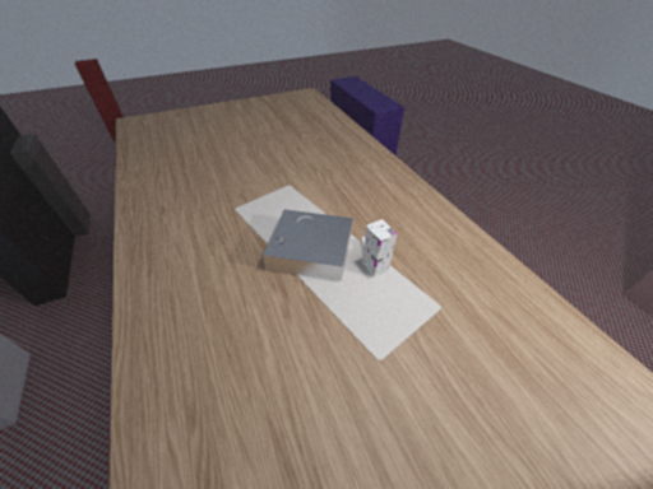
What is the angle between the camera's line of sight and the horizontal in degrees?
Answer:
around 45 deg
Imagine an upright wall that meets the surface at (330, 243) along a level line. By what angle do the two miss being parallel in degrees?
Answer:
around 90 deg
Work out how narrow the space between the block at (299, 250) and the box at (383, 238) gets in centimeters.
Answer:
around 4.1 cm
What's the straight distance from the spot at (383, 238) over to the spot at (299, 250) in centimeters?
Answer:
around 20.9 cm
